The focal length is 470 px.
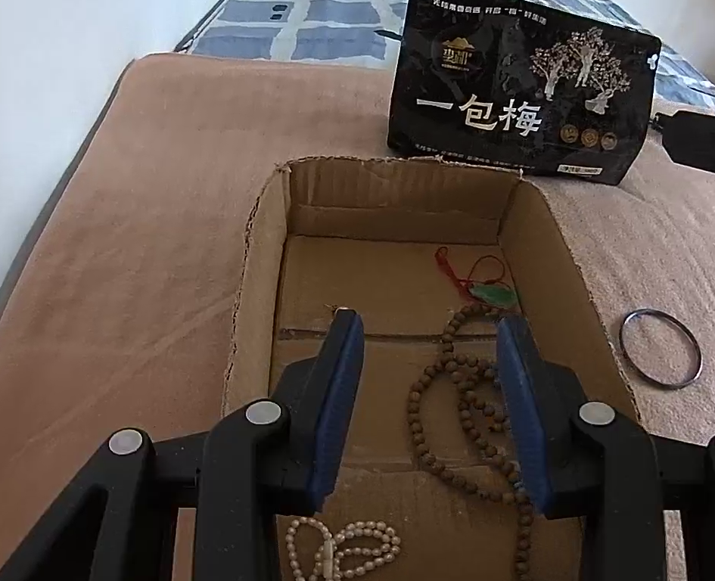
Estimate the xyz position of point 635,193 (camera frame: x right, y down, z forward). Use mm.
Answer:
(272, -88, 393)

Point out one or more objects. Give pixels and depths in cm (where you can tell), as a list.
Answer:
- pearl necklace (343,570)
- dark metal bangle (660,350)
- open cardboard box (259,252): 25.2 cm
- black snack bag (524,93): 34.9 cm
- brown bead necklace (464,411)

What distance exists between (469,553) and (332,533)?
6.5cm

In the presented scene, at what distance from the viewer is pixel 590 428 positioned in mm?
70

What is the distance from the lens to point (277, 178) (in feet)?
0.90

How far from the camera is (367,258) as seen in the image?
30.9 cm

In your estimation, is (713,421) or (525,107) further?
(525,107)

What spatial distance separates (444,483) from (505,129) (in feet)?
0.94

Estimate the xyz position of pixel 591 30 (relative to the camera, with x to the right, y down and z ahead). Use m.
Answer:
(0.190, -0.211, 0.306)

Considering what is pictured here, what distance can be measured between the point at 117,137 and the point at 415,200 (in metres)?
0.28

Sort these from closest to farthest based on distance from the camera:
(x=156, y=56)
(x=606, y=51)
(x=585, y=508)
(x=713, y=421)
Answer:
(x=585, y=508) → (x=713, y=421) → (x=606, y=51) → (x=156, y=56)

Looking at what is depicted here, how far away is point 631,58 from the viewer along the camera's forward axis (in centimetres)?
31.9

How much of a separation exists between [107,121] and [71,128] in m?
0.04

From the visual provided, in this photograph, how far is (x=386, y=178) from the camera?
292 millimetres

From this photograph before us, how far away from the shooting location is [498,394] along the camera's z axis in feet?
0.83

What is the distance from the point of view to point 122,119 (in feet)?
1.28

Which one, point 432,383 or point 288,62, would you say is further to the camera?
point 288,62

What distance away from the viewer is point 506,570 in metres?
0.19
